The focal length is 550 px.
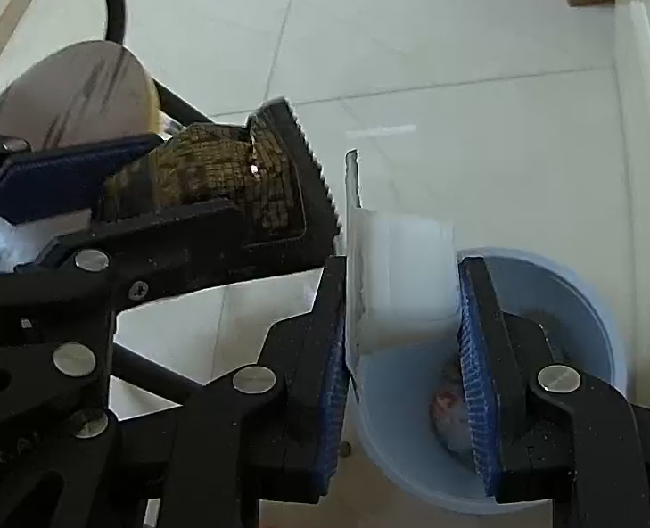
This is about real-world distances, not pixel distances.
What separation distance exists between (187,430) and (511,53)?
0.940 meters

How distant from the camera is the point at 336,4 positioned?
106.7cm

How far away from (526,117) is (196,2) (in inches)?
35.87

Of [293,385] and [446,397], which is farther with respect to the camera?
[446,397]

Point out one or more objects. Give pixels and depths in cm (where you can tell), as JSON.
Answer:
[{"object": "round pale-blue plastic bin", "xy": [576, 295], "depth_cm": 47.6}, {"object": "white plastic cup", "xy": [402, 277]}]

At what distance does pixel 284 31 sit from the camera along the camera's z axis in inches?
43.18

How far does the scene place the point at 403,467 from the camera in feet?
1.603

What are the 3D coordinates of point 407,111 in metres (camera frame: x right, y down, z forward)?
(0.141, -0.261, 0.906)

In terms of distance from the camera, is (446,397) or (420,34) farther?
(420,34)

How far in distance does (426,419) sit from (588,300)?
0.251 meters

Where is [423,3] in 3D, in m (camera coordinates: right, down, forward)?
(0.188, -0.509, 0.976)

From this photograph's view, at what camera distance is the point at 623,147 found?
28.68 inches

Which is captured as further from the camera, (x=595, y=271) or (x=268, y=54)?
(x=268, y=54)

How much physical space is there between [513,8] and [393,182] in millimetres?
406

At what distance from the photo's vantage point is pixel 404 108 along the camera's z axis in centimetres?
91.2

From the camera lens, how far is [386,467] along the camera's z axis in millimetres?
473

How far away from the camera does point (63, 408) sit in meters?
0.072

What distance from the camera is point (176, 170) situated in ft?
0.453
